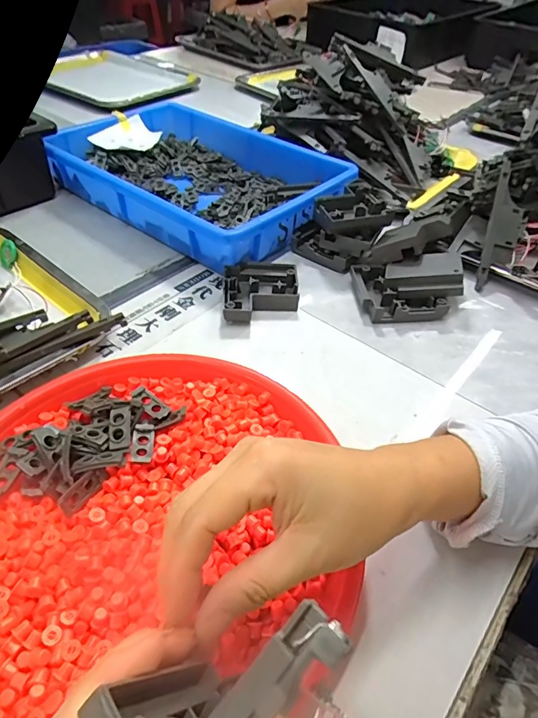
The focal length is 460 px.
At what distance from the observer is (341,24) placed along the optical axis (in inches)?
46.15

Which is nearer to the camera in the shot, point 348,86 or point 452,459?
point 452,459

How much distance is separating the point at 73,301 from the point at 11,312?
5.7cm

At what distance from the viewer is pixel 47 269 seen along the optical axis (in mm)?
469

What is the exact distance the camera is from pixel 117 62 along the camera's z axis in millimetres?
1072

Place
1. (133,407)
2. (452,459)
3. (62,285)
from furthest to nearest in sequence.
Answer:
(62,285) > (133,407) > (452,459)

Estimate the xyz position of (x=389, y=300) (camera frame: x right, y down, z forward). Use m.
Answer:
(0.122, -0.060, 0.465)

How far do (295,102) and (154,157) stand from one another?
221mm

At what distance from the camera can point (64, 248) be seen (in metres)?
0.536

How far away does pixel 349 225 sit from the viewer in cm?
48.8

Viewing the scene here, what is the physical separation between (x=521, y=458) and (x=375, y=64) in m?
0.605

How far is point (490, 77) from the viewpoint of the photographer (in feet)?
3.670

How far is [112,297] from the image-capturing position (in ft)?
1.554

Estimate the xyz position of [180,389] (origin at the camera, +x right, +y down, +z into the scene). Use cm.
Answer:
(-6.8, 2.3, 35.4)

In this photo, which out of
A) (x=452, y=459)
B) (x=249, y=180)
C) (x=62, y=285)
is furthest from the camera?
(x=249, y=180)

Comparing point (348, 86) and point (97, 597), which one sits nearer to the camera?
point (97, 597)

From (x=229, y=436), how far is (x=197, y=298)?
0.197 m

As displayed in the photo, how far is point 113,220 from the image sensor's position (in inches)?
22.96

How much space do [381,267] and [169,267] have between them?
0.234 m

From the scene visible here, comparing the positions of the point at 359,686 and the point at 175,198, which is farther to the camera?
the point at 175,198

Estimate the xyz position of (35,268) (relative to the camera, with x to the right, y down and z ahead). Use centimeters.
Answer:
(-24.1, -9.3, 47.4)

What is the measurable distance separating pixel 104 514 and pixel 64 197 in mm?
498

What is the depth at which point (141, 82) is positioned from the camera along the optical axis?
1.037 m
